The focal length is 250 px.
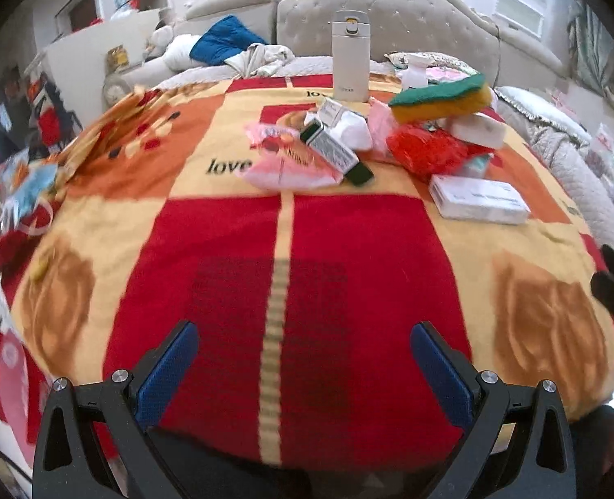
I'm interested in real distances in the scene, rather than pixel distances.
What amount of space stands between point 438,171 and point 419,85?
259 millimetres

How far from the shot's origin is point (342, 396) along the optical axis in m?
0.124

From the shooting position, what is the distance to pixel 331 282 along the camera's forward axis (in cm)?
17.0

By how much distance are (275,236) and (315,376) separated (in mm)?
109

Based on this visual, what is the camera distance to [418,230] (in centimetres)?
19.6

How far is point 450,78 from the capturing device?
749 millimetres

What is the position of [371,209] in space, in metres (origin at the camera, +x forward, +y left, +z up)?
(0.212, -0.056, 0.035)

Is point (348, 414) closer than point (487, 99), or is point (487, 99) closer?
point (348, 414)

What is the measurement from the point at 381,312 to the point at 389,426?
2.90 inches

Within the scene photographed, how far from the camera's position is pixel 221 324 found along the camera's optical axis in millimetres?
153

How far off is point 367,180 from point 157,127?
37.7 centimetres

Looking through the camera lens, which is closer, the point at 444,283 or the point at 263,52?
the point at 444,283

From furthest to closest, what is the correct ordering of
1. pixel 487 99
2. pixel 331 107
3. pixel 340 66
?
pixel 340 66 > pixel 331 107 > pixel 487 99

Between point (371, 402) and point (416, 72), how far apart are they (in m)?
0.474

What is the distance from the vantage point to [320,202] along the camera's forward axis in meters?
0.217

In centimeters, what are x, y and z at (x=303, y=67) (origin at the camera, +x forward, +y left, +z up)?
(97.7, 1.6, 87.6)

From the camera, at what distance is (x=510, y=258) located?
6.89 inches

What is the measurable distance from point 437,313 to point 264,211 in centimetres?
16.0

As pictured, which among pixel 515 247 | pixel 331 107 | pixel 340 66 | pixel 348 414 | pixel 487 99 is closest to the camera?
pixel 348 414

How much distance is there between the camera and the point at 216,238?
198 mm

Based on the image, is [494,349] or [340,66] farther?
[340,66]

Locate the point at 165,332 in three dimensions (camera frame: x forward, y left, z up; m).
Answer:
(0.148, 0.099, -0.058)

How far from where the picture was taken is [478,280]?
6.45 inches
